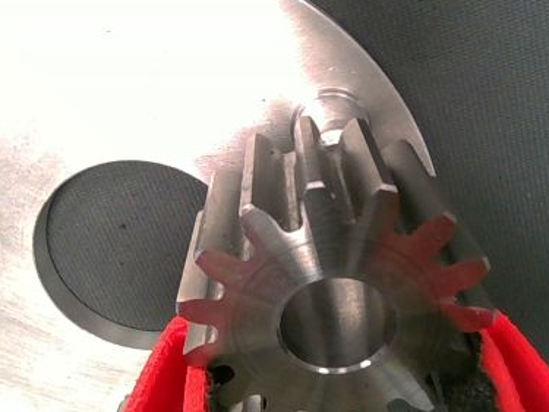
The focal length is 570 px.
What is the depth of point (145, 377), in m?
0.075
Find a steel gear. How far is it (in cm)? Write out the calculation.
Position in the image: (321, 288)
Endpoints: (203, 364), (441, 207)
Apparent size = sqrt((441 - 203)^2 + (364 - 207)^2) = 285 px
Physical size ≈ 3.8 cm
Distance from the camera = focal length * physical size / apparent size = 570 * 3.8 / 285 = 7.6 cm
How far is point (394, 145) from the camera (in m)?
0.090
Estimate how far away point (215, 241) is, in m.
0.072
